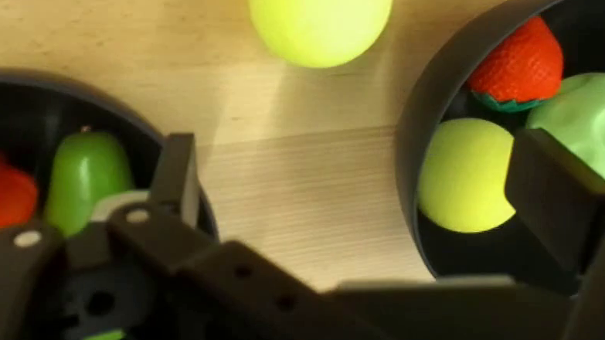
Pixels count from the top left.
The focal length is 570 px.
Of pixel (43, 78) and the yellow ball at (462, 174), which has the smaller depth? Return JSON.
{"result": "pixel (43, 78)"}
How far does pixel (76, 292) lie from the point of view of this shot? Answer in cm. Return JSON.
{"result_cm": 10.3}
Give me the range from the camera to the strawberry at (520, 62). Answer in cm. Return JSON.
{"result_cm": 27.0}
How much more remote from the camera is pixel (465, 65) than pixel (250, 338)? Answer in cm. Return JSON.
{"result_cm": 16.1}
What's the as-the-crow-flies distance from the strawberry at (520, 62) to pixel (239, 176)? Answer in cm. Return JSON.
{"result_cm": 15.0}
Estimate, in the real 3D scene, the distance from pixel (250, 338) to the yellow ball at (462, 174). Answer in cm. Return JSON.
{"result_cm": 22.2}
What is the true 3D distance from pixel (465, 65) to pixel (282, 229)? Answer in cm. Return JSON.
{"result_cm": 13.9}
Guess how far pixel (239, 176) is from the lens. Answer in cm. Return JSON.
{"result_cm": 30.1}
